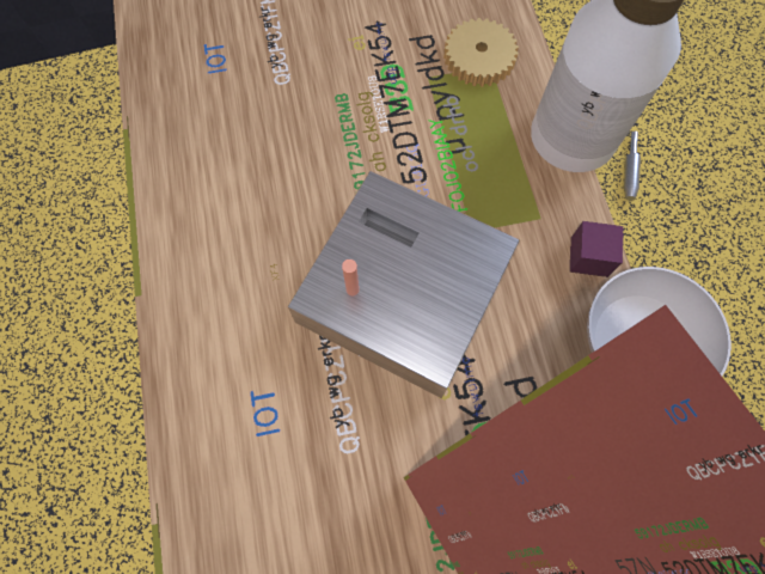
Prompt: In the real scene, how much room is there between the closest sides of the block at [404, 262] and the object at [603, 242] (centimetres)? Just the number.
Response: 3.5

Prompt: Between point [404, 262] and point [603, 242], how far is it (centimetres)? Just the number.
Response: 10.9

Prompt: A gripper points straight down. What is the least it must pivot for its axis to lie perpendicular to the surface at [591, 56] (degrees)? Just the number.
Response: 60

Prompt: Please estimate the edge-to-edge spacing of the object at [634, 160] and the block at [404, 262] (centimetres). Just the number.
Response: 8.1

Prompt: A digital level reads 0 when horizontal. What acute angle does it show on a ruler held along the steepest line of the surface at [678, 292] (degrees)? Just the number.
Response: 64

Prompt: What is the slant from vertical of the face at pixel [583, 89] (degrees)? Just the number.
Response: 0

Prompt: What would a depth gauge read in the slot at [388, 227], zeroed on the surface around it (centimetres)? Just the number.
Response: 1.4

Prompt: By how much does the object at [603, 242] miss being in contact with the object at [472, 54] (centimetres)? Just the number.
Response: 11.4

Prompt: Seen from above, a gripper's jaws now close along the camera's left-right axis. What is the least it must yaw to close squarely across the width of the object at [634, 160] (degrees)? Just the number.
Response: 11

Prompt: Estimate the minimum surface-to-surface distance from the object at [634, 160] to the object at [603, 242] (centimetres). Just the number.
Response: 3.0

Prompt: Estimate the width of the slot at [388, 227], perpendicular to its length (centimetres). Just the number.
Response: 1.0

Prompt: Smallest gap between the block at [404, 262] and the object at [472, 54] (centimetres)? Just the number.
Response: 10.0

